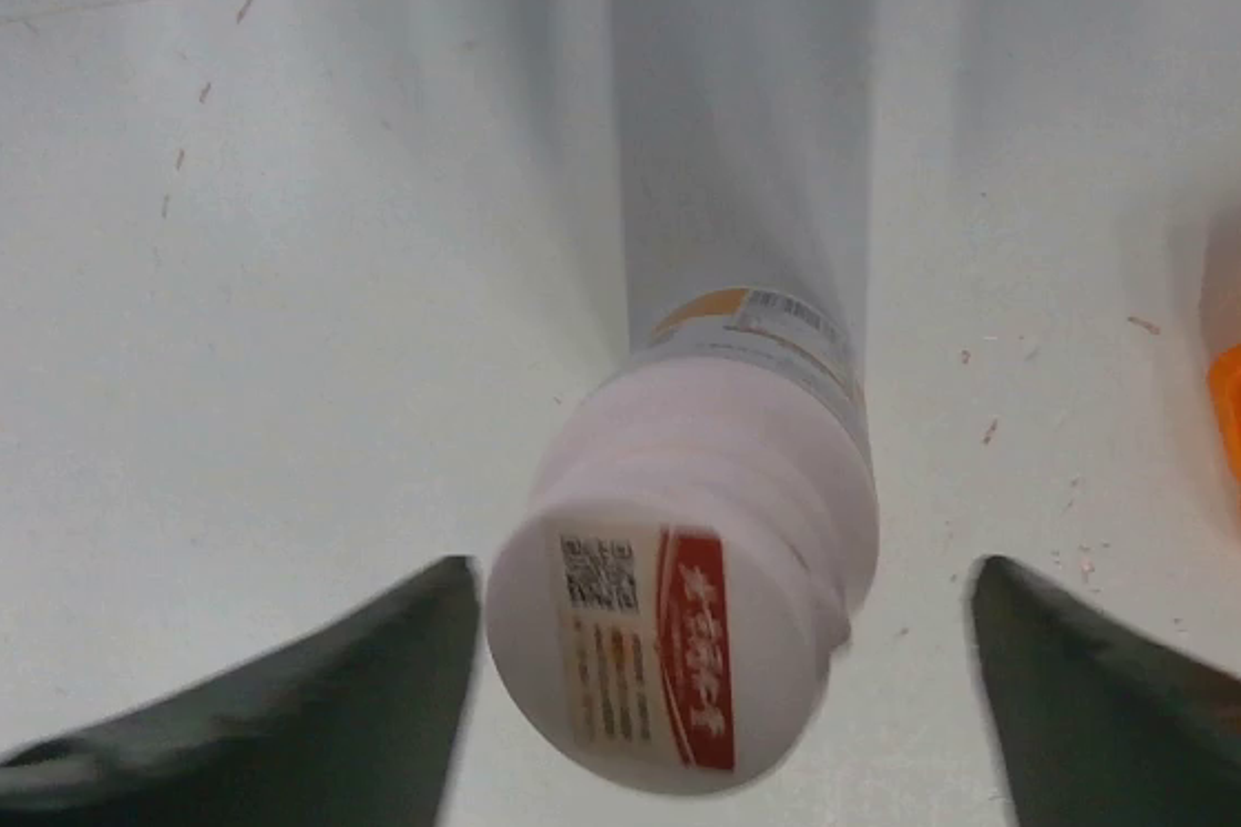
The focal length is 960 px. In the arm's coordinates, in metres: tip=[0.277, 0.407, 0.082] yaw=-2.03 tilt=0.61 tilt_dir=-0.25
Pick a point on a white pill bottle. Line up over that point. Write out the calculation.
White pill bottle: at (679, 579)
Spot straight below the gripper: (727, 581)
Gap right in the image ≈ 0.002 m
Gap up in the image ≈ 0.020 m
Image right, in the arm's axes = (cos(yaw), sin(yaw)) = (cos(-2.03), sin(-2.03)) = (-0.443, -0.896)
Image up, in the arm's axes = (-sin(yaw), cos(yaw)) = (0.896, -0.443)
Move = gap right * image right + gap up * image up = 0.002 * (-0.443, -0.896) + 0.020 * (0.896, -0.443) = (0.017, -0.011) m
Goal = tip + move = (0.277, 0.407) + (0.017, -0.011) = (0.294, 0.396) m
Length of the move = sqrt(0.017^2 + (-0.011)^2) = 0.02025 m
Lined up before moving (within 0.02 m)? 0.02025 >= 0.02, so no
